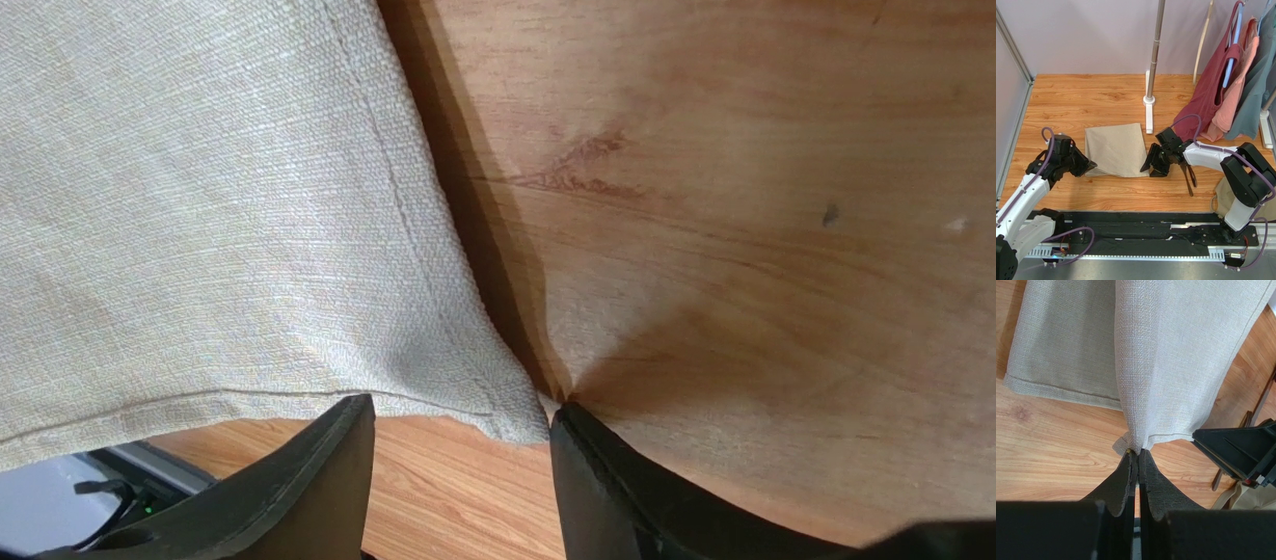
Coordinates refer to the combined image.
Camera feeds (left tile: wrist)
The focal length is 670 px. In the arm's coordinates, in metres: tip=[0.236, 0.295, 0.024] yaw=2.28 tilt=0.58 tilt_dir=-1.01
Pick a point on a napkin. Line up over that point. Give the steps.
Napkin: pixel (125, 229)
Where the gripper would land: (470, 407)
Offset right in the picture ≈ -0.101 m
Offset up in the picture ≈ 0.014 m
Picture right, in the arm's axes = (cos(yaw), sin(yaw)) = (cos(2.28), sin(2.28)) = (-0.651, 0.759)
Picture up, in the arm's axes = (-sin(yaw), cos(yaw)) = (-0.759, -0.651)
Move = offset right × picture right + offset up × picture up = -0.101 × (-0.651, 0.759) + 0.014 × (-0.759, -0.651) = (0.055, -0.086) m
Goal = tip + move = (0.236, 0.295) + (0.055, -0.086) = (0.291, 0.209) m
Length of the move = √(0.055² + (-0.086)²) = 0.102 m
Lined up to begin with (within 0.02 m)? 0.102 ≥ 0.02, so no
